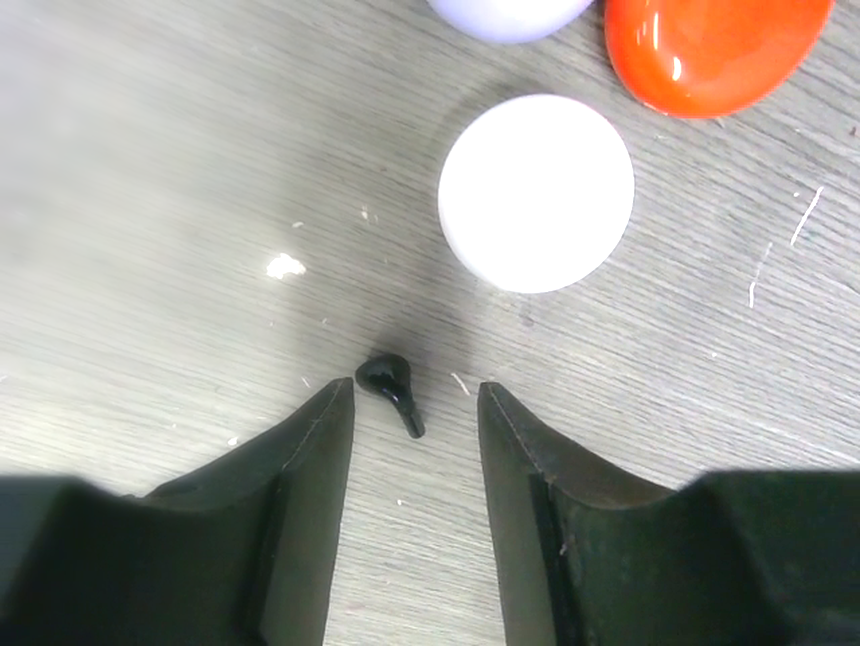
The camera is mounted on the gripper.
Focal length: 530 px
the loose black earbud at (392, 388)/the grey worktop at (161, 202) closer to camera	grey worktop
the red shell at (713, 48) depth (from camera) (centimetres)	11.6
